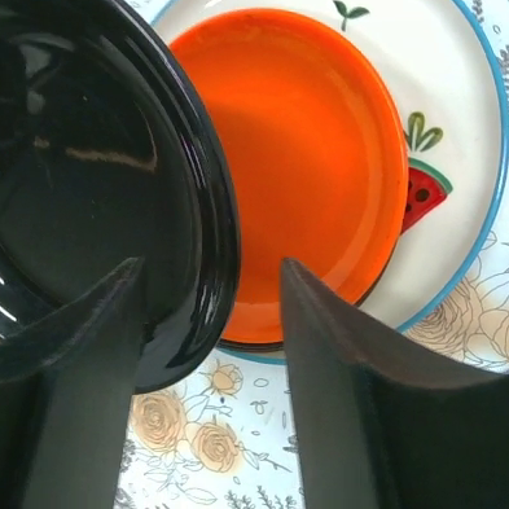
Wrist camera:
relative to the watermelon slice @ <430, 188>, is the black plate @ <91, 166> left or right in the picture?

left

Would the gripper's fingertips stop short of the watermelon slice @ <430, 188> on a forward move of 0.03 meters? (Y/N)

Y.

